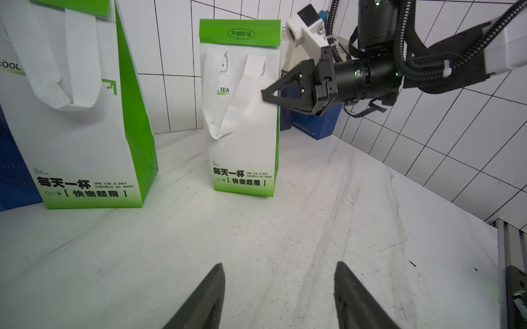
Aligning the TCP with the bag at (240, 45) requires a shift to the left.
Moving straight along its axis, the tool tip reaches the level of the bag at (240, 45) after 10 inches.
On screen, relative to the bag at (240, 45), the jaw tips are lower.
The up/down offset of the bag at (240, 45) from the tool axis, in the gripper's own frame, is 4 inches up.
